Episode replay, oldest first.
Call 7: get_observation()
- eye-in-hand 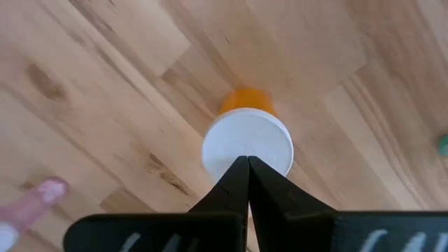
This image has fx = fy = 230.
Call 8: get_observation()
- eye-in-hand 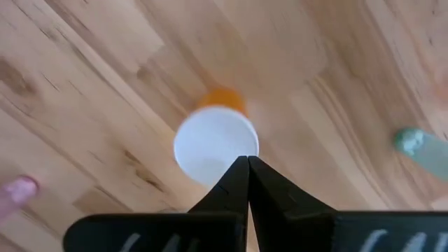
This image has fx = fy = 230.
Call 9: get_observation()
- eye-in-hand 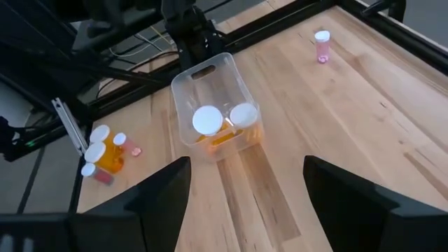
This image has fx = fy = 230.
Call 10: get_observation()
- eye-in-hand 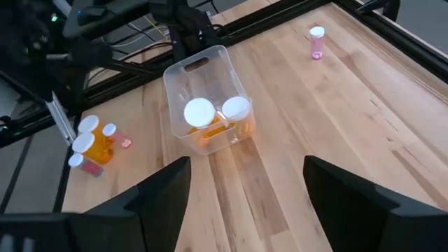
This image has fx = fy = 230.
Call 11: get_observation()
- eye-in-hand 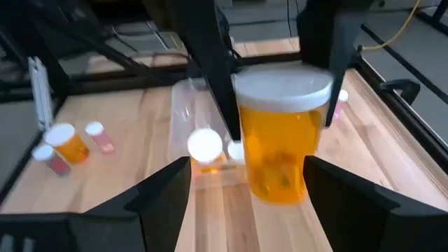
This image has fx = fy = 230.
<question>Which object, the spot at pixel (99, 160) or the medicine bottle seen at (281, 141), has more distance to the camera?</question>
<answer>the spot at pixel (99, 160)</answer>
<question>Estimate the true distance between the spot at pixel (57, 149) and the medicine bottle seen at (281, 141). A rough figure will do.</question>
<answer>0.42 m</answer>
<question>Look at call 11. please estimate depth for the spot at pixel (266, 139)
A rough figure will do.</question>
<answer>0.11 m</answer>
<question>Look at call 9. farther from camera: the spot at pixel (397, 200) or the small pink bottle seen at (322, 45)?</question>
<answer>the small pink bottle seen at (322, 45)</answer>
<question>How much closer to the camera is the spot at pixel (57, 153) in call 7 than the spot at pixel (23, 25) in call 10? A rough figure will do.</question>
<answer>0.08 m</answer>
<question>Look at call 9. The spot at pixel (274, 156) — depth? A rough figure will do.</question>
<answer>0.39 m</answer>
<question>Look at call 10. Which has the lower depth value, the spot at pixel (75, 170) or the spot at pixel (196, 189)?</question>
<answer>the spot at pixel (196, 189)</answer>
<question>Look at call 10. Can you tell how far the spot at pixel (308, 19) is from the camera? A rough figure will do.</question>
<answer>0.56 m</answer>
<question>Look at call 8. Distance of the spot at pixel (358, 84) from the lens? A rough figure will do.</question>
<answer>0.17 m</answer>
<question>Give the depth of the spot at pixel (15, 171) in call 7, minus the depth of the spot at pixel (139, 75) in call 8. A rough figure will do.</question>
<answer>0.04 m</answer>
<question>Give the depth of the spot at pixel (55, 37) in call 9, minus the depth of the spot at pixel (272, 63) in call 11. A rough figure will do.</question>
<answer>1.91 m</answer>
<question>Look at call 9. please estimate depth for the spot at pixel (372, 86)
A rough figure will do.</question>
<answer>0.40 m</answer>
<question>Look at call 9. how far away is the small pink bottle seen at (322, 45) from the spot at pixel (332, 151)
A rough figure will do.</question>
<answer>0.22 m</answer>
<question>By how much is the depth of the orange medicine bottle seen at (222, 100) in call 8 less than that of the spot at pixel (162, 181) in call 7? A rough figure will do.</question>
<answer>0.05 m</answer>
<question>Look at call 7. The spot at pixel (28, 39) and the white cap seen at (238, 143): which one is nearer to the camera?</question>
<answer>the white cap seen at (238, 143)</answer>
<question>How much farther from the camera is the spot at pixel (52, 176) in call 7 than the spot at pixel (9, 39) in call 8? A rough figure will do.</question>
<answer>0.05 m</answer>
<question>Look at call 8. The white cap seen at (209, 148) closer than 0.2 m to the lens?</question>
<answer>yes</answer>
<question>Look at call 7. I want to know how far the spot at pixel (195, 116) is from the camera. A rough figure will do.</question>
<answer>0.18 m</answer>
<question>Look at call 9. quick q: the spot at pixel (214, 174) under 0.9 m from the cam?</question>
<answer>yes</answer>
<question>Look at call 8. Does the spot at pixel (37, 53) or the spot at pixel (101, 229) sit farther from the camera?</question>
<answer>the spot at pixel (37, 53)</answer>
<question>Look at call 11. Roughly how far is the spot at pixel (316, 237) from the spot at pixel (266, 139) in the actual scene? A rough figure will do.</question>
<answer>0.27 m</answer>
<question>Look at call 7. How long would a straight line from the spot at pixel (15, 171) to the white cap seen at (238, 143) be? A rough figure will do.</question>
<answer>0.23 m</answer>
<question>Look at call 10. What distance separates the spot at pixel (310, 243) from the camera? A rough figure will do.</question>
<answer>0.29 m</answer>
